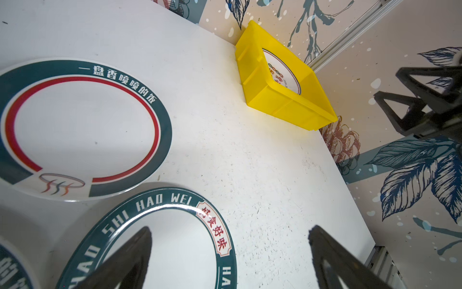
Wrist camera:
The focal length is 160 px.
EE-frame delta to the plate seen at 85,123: Left 18.0 centimeters, up 1.4 centimeters, forward 13.3 centimeters.
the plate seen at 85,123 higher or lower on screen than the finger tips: Higher.
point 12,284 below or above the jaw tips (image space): Below.
